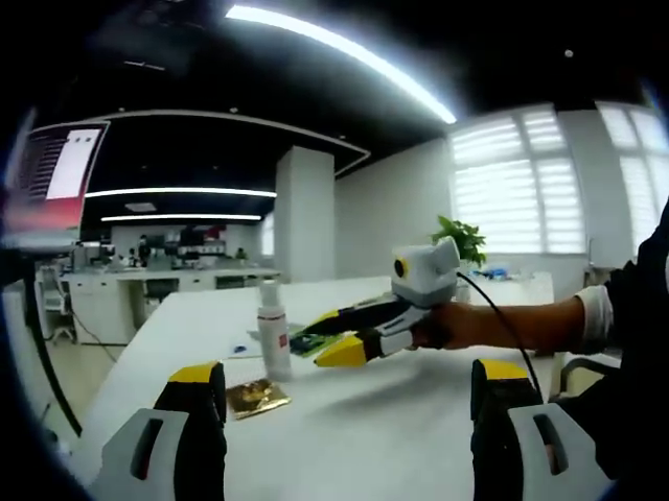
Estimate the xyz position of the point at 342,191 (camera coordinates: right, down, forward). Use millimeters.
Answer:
(-50, -1416, 4150)

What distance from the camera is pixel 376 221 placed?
3454 millimetres

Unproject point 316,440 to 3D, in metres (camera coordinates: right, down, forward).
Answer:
(-0.023, 0.143, 0.136)

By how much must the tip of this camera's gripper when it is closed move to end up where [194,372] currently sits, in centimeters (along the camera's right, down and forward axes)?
(-6.7, -0.1, -4.8)

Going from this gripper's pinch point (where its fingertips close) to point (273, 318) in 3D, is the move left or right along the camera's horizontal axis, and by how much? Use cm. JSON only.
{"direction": "left", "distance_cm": 7.7}

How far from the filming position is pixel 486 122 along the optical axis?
192.5 cm

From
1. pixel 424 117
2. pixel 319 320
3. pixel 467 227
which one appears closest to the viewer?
pixel 319 320

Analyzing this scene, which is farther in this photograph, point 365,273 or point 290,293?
point 365,273

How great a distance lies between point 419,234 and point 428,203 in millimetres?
442

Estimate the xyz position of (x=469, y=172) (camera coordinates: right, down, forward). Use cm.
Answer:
(153.8, -112.8, 224.3)

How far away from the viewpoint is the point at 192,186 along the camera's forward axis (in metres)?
3.640

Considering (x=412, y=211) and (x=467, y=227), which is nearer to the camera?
(x=467, y=227)

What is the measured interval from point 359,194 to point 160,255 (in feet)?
15.333

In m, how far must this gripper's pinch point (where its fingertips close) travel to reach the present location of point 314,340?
0.259

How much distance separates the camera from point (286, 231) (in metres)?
2.947

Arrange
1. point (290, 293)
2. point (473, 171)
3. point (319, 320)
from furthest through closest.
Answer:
1. point (473, 171)
2. point (290, 293)
3. point (319, 320)

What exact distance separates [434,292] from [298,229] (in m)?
2.816

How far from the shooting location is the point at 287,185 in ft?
9.621

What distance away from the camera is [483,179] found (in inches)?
83.55

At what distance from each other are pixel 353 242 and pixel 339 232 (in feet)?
1.670

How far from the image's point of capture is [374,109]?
234.5 cm

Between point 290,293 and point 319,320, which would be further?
point 290,293

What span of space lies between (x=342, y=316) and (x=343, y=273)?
386.3 cm

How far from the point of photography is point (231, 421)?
5.72 inches

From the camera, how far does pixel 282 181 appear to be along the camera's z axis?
121.71 inches

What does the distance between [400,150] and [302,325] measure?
129.99 inches

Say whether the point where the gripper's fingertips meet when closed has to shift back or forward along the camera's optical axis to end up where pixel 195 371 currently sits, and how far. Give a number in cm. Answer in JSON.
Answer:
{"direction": "back", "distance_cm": 4.7}
